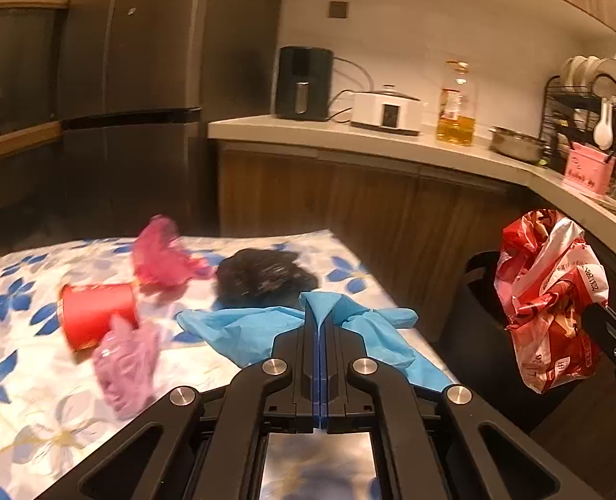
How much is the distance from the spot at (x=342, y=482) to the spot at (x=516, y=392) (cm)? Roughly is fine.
My estimate is 19 centimeters.
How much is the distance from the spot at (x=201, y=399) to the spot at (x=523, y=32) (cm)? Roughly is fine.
My estimate is 168 centimeters.
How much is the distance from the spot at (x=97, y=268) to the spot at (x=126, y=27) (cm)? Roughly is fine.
My estimate is 80 centimeters.
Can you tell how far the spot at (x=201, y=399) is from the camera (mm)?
The spot at (x=201, y=399) sits about 68 millimeters away.
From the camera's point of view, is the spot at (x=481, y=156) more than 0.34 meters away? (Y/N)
Y
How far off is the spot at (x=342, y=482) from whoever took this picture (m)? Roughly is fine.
Roughly 0.17 meters.
